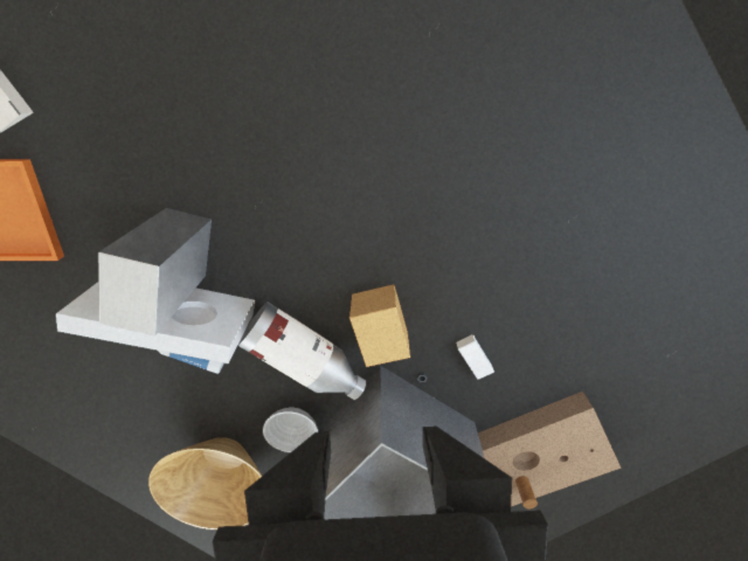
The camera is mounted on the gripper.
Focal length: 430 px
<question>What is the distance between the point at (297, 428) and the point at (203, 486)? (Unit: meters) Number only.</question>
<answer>0.184</answer>
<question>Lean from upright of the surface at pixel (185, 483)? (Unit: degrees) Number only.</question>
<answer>37</answer>
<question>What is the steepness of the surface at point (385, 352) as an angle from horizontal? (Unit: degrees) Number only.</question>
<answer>0</answer>
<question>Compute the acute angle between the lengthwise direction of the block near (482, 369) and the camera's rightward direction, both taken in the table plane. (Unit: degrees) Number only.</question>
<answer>58</answer>
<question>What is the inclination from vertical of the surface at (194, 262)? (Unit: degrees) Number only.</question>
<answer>0</answer>
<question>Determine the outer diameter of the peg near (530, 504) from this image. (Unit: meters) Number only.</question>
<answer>0.020</answer>
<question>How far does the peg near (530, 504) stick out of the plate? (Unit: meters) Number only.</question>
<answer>0.040</answer>
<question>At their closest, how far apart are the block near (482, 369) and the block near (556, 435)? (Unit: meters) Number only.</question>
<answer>0.111</answer>
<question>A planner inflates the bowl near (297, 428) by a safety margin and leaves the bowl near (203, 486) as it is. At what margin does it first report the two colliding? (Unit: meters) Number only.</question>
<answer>0.034</answer>
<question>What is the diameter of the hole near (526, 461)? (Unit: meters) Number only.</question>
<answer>0.041</answer>
